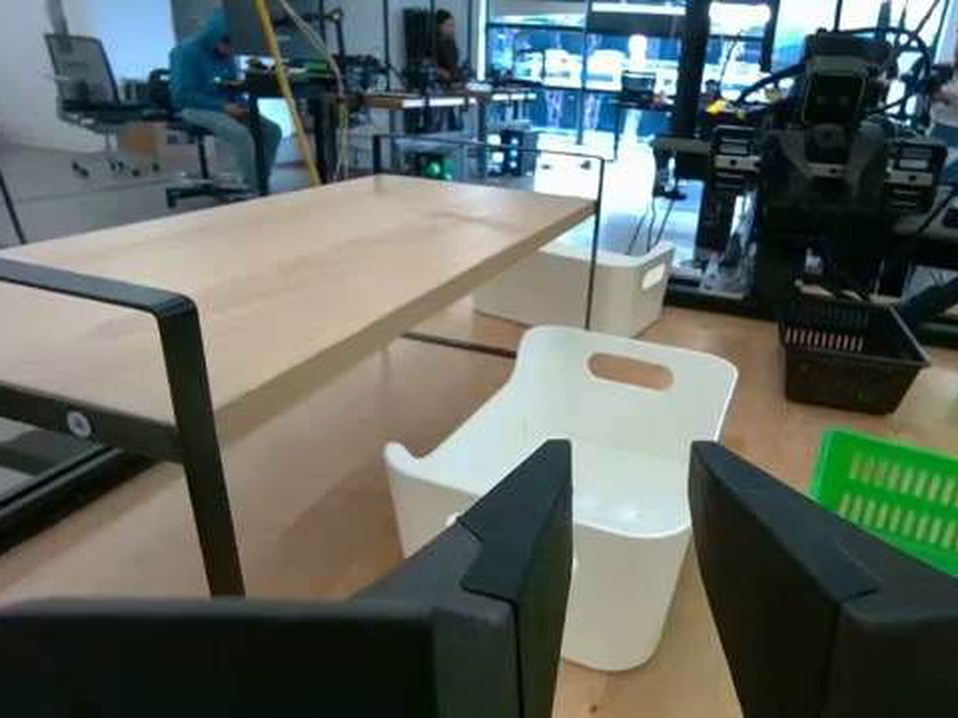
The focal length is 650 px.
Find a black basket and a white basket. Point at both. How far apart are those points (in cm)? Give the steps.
Black basket: pixel (873, 371), depth ≈ 51.5 cm
White basket: pixel (629, 425), depth ≈ 43.7 cm
Gap in the image plane ≈ 20.5 cm
Depth gap = 51.5 - 43.7 = 7.8 cm
Distance = √(gap in the image plane² + depth gap²) = √(20.5² + 7.8²) = 21.9 cm
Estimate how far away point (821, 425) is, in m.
0.51
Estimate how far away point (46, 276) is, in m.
0.16
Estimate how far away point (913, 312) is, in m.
0.70
